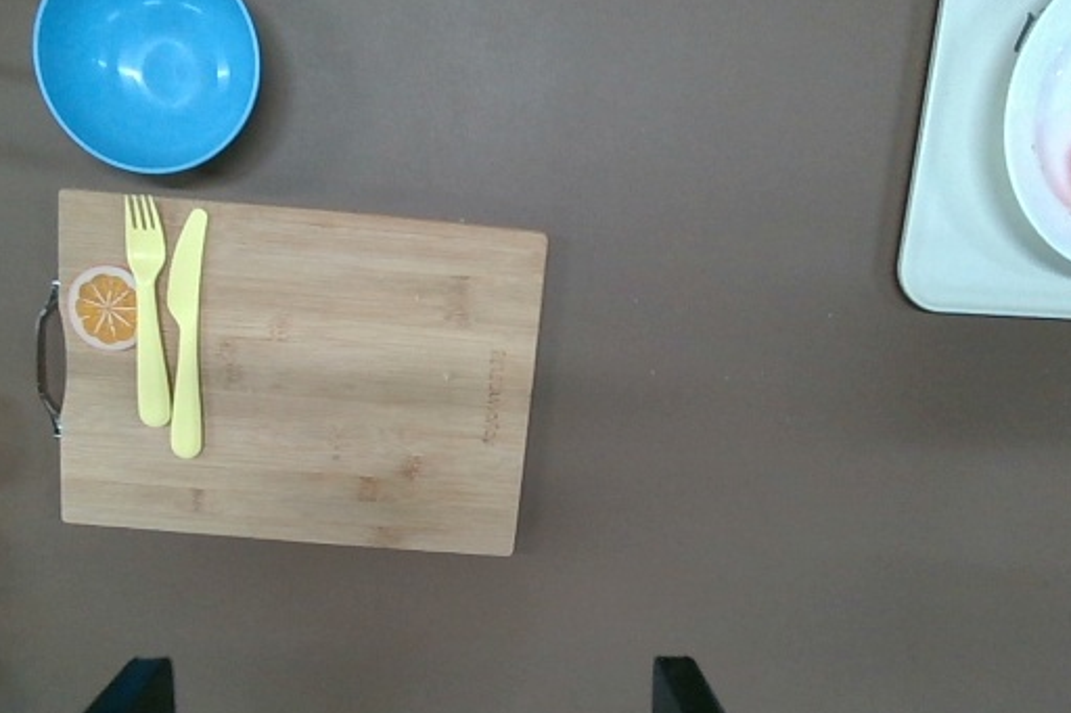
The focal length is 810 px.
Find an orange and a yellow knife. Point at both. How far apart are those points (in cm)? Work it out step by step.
Orange: pixel (105, 287), depth ≈ 54.7 cm
Yellow knife: pixel (183, 277), depth ≈ 54.8 cm
Difference in the image plane ≈ 5.3 cm
Depth difference = 54.8 − 54.7 = 0.1 cm
Total distance = √(difference in the image plane² + depth difference²) = √(5.3² + 0.1²) = 5.3 cm
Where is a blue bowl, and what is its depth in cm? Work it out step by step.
Location: (147, 51)
Opposite edges: (34, 55), (258, 55)
Size in pixels = 258 − 34 = 224 px
Actual size ≈ 13.3 cm
Depth = focal length × actual size ÷ size in pixels = 810 × 13.3 ÷ 224 = 48.1 cm
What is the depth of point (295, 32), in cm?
53.4
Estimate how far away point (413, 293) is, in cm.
55.9
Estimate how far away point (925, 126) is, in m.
0.56
